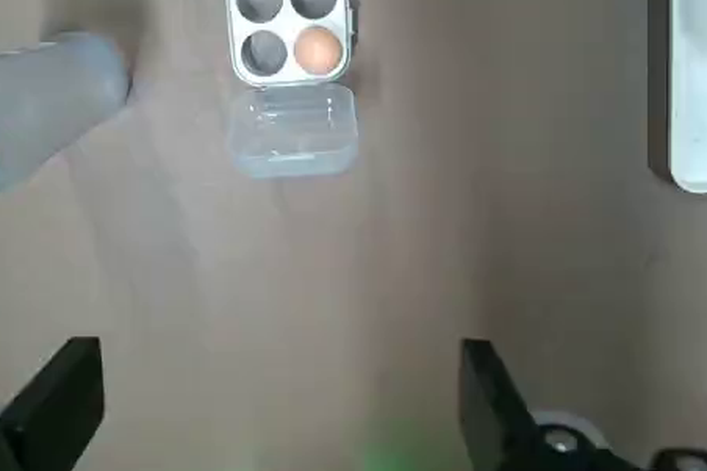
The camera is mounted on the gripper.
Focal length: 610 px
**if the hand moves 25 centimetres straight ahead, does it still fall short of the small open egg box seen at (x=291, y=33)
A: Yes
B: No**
A

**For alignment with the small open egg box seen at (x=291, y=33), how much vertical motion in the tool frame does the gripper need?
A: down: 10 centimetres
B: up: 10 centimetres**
B

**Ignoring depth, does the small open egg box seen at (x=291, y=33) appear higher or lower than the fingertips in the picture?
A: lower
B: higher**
B

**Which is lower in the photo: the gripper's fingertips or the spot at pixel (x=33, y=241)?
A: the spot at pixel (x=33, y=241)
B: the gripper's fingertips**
B

